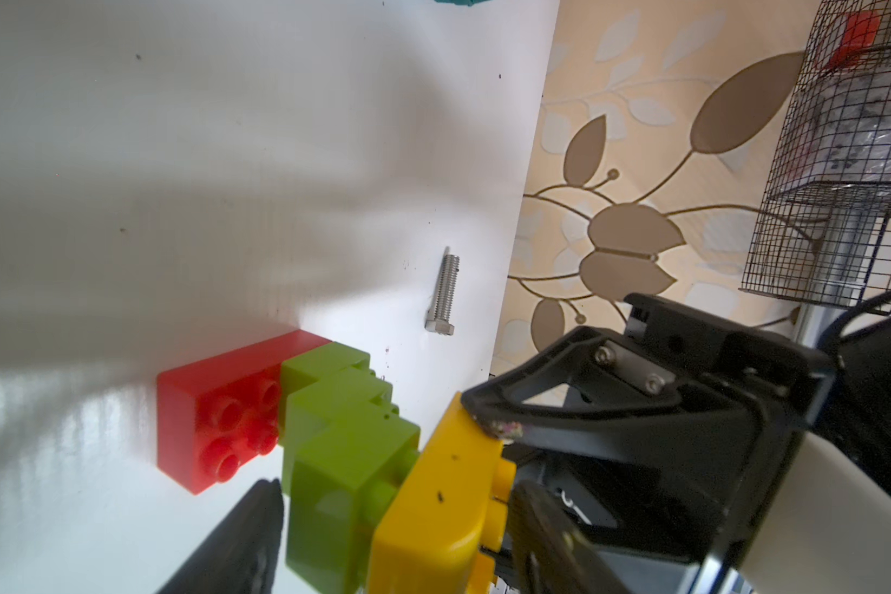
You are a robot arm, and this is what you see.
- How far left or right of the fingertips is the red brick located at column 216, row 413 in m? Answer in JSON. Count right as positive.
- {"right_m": -0.052}
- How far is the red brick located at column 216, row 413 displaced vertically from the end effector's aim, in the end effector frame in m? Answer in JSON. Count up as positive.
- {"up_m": 0.012}
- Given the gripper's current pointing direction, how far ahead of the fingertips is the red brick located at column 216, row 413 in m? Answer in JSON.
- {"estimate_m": 0.016}
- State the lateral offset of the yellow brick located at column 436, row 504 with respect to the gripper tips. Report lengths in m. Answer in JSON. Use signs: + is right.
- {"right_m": 0.008}
